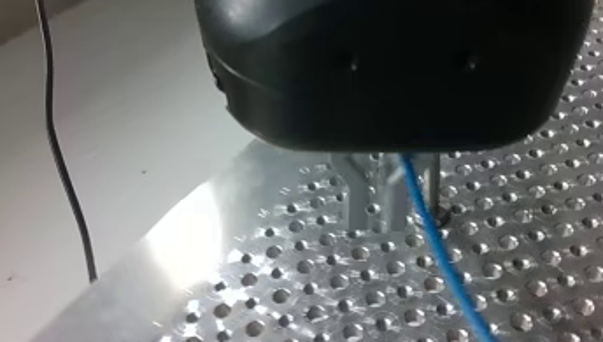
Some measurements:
distance from camera to point (447, 293)? 0.24 metres
Which is the far one, point (582, 88) or point (63, 9)? point (63, 9)
How far off is point (32, 258) from whoever took this picture? 1.28 metres
Depth to point (78, 69), please. 2.00 metres
Farther one, point (14, 216) or point (305, 200)? point (14, 216)
